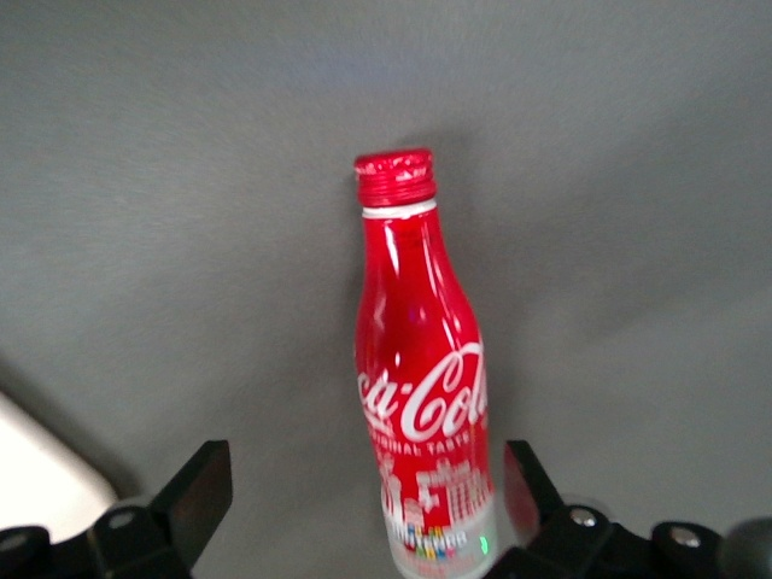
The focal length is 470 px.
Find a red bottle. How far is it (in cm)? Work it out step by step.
Pixel: (419, 344)
Endpoints: (358, 372), (483, 360)
Size in pixels = √((483 − 358)² + (372 − 360)²) = 126 px
Actual size ≈ 4.6 cm
Depth = focal length × actual size / size in pixels = 470 × 4.6 / 126 = 17.2 cm
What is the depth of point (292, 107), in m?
0.17
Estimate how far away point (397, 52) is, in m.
0.17
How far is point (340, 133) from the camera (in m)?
0.18
